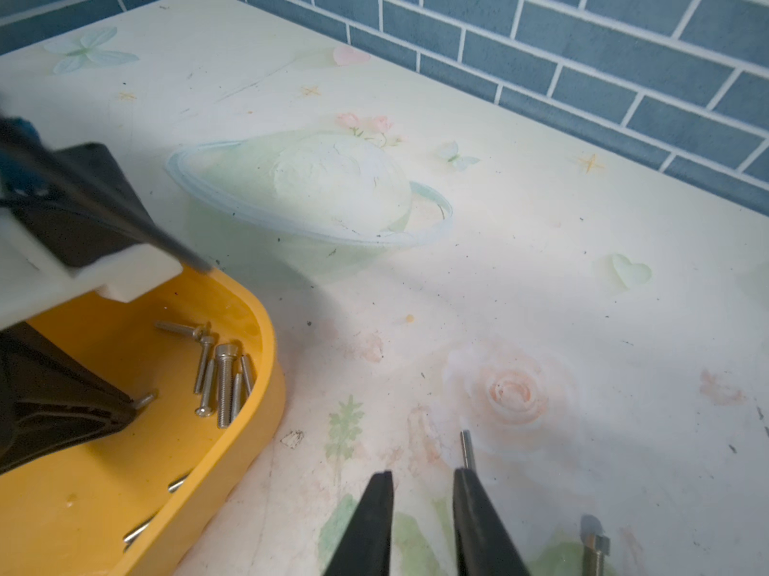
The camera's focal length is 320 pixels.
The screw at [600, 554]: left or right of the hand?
right

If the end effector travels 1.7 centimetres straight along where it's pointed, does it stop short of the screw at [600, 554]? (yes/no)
yes

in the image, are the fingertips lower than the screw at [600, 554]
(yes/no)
no

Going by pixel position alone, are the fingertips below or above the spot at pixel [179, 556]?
above

